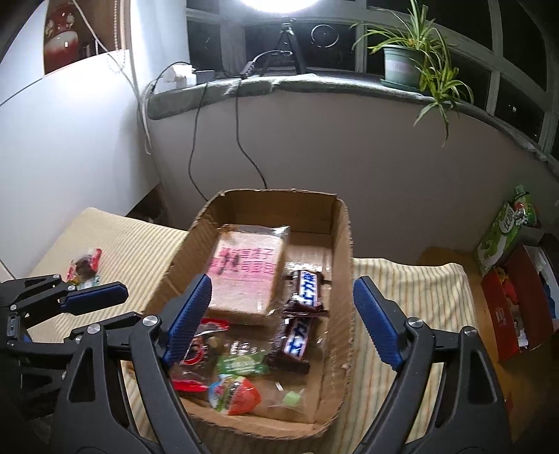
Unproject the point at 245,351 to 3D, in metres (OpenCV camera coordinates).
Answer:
(-0.034, 0.128, 0.181)

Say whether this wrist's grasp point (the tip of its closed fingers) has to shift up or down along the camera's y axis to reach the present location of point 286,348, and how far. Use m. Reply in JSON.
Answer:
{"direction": "down", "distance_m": 0.074}

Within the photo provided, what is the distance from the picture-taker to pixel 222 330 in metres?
0.18

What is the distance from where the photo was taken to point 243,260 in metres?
0.23

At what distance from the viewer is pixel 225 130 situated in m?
0.52

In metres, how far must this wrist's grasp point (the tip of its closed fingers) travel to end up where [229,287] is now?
0.10

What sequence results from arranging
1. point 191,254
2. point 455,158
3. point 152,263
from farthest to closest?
point 455,158 → point 152,263 → point 191,254

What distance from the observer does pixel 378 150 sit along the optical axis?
17.91 inches

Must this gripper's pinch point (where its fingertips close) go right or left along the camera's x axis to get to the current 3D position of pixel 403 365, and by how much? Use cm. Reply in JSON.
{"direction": "right", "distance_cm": 4.1}

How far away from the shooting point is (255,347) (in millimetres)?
184

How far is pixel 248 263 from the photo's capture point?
22.6 cm

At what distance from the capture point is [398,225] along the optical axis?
0.57 metres

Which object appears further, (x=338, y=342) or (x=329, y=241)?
(x=329, y=241)

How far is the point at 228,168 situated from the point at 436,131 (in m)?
0.56

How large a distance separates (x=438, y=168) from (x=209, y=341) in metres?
0.59

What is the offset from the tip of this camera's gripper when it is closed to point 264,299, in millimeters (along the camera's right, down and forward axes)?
(-16, 39, 67)

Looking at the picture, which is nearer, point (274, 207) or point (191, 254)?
point (191, 254)

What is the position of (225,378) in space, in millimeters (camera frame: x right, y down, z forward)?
(-48, 139, 147)

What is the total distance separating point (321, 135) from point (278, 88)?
0.15 metres

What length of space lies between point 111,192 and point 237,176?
413 mm

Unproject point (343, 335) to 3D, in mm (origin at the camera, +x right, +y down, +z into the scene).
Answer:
(51, 93, 150)

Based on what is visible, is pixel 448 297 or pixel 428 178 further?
pixel 428 178

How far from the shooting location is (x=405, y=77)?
0.36 metres

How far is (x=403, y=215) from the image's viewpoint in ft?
1.78

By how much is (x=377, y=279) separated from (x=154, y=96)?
72.9 cm

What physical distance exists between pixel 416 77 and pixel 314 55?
0.85m

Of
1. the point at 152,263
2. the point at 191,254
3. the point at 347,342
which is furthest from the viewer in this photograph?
the point at 152,263
